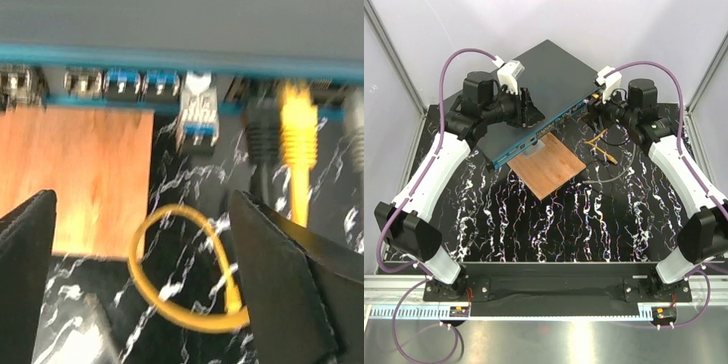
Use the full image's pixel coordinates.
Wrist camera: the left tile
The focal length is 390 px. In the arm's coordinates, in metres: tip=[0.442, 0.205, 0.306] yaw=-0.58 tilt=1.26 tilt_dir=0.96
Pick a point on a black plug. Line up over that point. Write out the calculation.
Black plug: pixel (260, 130)
Where the gripper would land: (121, 268)
Gap right in the picture ~ 0.043 m
Gap up in the picture ~ 0.022 m
Picture right, in the arm's axes = (cos(yaw), sin(yaw)) = (cos(-0.58), sin(-0.58)) = (0.836, -0.548)
Picture up, in the arm's axes = (-sin(yaw), cos(yaw)) = (0.548, 0.836)
Move = gap right * picture right + gap up * picture up = 0.043 * (0.836, -0.548) + 0.022 * (0.548, 0.836) = (0.048, -0.005) m
Goal = tip + move = (0.442, 0.205) + (0.048, -0.005) = (0.490, 0.200) m
Length of the move = sqrt(0.048**2 + (-0.005)**2) = 0.048 m
Lined up already (within 0.02 m)? 0.048 >= 0.02, so no
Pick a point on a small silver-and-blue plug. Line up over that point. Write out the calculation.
Small silver-and-blue plug: pixel (199, 121)
Where the gripper would land: (121, 268)
Gap right in the picture ~ 0.018 m
Gap up in the picture ~ 0.023 m
Picture right, in the arm's axes = (cos(yaw), sin(yaw)) = (cos(-0.58), sin(-0.58)) = (0.836, -0.548)
Picture up, in the arm's axes = (-sin(yaw), cos(yaw)) = (0.548, 0.836)
Move = gap right * picture right + gap up * picture up = 0.018 * (0.836, -0.548) + 0.023 * (0.548, 0.836) = (0.028, 0.009) m
Goal = tip + move = (0.442, 0.205) + (0.028, 0.009) = (0.470, 0.214) m
Length of the move = sqrt(0.028**2 + 0.009**2) = 0.029 m
Lined up already (within 0.02 m)? 0.029 >= 0.02, so no
